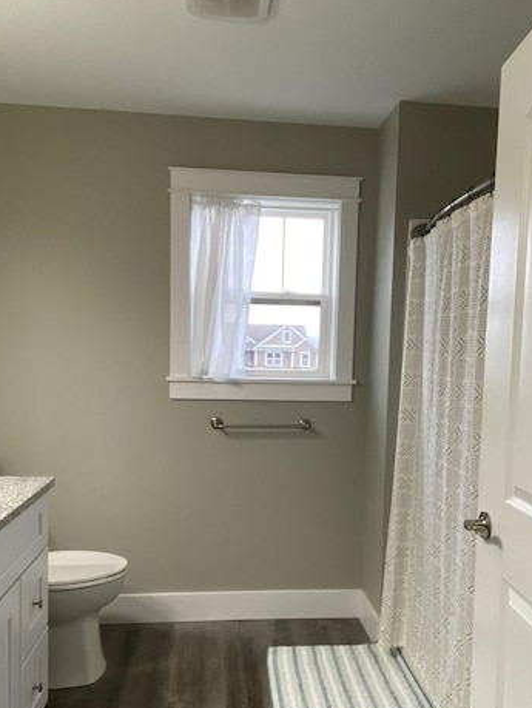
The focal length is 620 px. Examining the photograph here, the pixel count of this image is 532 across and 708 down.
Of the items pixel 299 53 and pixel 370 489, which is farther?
pixel 370 489

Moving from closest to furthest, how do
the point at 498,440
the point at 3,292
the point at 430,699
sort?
1. the point at 498,440
2. the point at 430,699
3. the point at 3,292

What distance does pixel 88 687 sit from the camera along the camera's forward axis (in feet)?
7.75

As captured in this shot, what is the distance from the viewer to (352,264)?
302cm

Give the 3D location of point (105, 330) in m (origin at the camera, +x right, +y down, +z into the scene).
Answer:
(-0.74, -0.10, 2.94)

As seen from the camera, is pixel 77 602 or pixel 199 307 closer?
pixel 77 602

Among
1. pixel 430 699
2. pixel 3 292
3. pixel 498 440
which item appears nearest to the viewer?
pixel 498 440

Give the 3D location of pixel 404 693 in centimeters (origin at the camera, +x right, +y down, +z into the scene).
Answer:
(54, 132, 230)

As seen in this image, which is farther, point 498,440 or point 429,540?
point 429,540

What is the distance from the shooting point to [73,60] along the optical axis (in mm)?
2432

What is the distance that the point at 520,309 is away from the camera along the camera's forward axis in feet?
4.30

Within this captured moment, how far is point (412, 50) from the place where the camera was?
7.43ft

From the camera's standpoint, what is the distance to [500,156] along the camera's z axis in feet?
4.83

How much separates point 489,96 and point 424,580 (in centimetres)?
199

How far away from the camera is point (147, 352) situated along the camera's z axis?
295cm

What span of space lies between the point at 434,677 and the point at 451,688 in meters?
0.20

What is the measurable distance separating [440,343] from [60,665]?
6.26ft

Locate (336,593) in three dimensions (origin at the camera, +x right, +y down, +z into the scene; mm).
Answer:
(357, 1205, 3030)

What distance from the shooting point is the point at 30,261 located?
290 centimetres

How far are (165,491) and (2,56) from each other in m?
1.90

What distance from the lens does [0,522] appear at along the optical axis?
162 centimetres

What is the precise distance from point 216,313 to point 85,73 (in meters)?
1.09

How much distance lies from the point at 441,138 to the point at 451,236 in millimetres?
747
